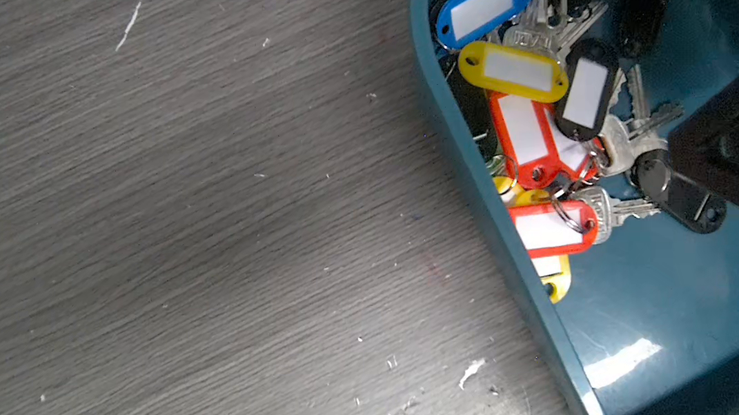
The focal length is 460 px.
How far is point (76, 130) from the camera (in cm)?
20.6
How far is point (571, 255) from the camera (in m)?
0.213
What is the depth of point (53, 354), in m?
0.203
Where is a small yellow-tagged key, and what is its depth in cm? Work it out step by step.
Location: (501, 68)
Edges: (459, 58), (568, 84)
Apparent size = √((568 − 459)² + (84 − 58)²) = 112 px
Real size ≈ 4.9 cm
Depth = focal length × real size / apparent size = 460 × 4.9 / 112 = 20.1 cm
